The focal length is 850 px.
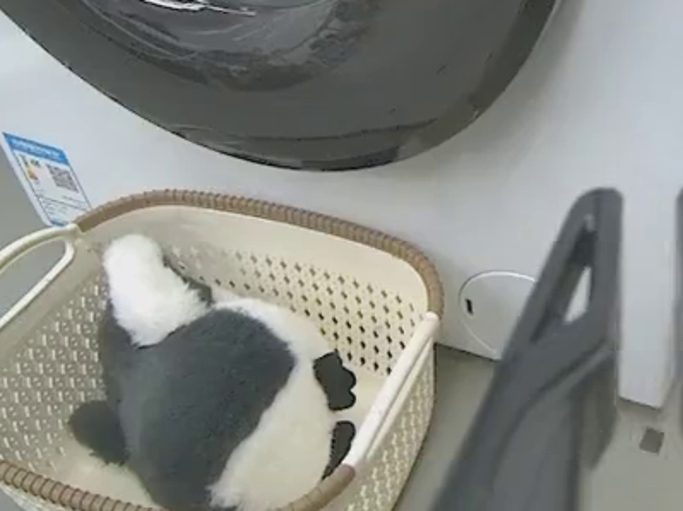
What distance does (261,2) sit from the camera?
55.4 centimetres

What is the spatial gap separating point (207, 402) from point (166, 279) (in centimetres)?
10.7

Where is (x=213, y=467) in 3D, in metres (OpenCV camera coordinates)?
(-0.075, 0.132, 0.597)

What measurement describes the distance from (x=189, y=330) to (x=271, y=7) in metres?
0.234

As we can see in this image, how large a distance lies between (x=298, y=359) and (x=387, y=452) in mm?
93

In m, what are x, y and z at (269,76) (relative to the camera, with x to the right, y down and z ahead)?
(-0.042, -0.107, 0.531)

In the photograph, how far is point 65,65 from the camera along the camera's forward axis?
644 mm

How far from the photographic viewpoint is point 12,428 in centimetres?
68.8

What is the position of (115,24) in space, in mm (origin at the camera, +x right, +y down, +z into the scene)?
(-138, -148, 588)

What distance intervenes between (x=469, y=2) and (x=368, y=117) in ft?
0.366

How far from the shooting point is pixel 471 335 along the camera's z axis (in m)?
0.677

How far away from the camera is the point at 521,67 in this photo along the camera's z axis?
433 millimetres

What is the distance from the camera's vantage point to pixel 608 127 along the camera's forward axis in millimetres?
466

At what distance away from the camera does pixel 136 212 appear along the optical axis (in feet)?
2.332

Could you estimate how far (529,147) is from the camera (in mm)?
509

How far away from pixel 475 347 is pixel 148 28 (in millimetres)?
329

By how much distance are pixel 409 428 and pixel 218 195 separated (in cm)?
23.8

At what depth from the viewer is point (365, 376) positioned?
702 millimetres
